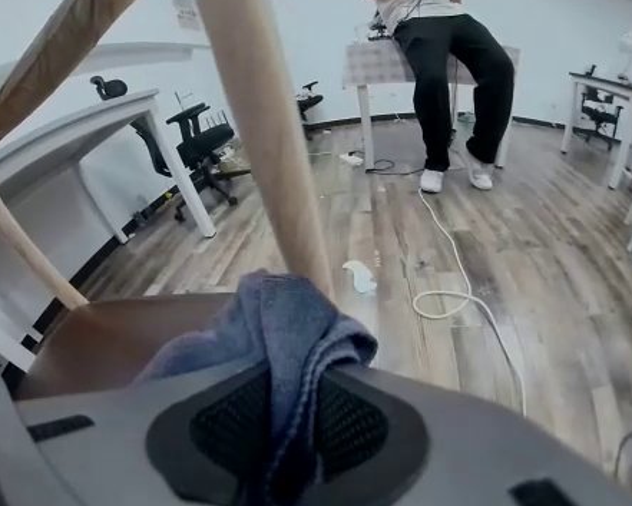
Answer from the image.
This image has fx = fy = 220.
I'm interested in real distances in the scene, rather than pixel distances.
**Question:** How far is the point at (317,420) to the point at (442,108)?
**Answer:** 1.14 metres

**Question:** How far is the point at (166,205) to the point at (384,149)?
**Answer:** 1.92 metres

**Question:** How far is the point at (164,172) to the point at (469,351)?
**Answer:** 1.77 metres

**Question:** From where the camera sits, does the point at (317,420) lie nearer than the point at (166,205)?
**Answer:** Yes

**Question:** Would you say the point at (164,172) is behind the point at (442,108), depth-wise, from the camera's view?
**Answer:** Yes

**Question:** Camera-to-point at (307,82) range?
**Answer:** 2.46 metres

